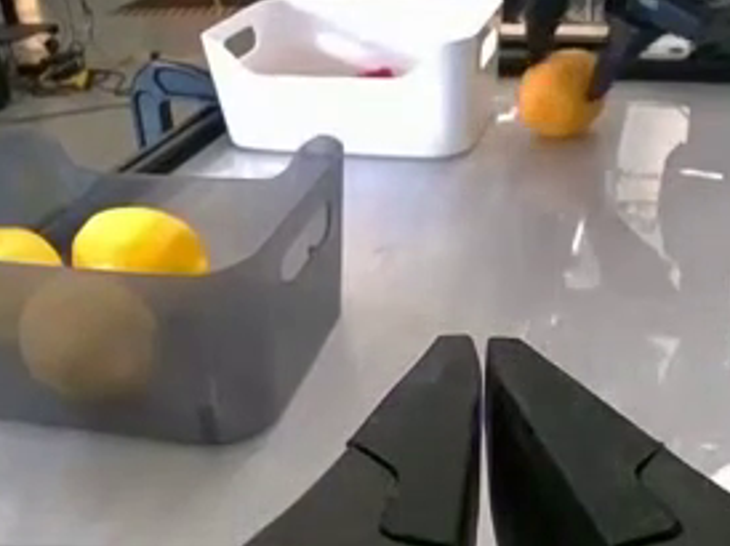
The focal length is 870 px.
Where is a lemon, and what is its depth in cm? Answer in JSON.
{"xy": [131, 238], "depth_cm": 39.1}
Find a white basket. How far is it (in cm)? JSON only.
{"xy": [291, 49], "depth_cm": 69.6}
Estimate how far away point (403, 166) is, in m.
0.57
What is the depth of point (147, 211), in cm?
41.0
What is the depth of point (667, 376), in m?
0.36
